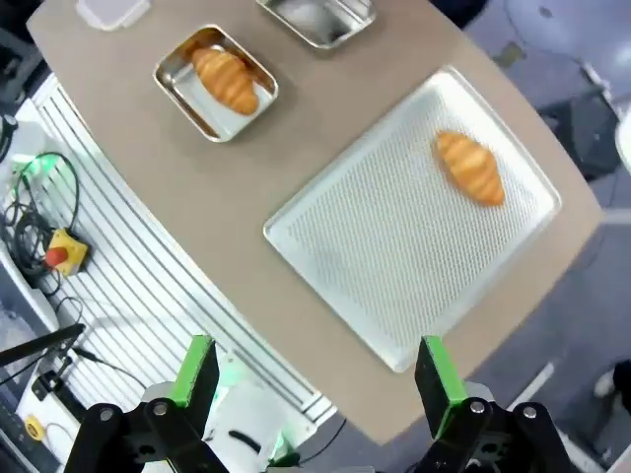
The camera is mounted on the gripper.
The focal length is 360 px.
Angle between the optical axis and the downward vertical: 1°
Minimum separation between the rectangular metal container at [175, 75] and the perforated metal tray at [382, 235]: 13 cm
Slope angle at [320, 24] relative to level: 3°
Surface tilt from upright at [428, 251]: 90°
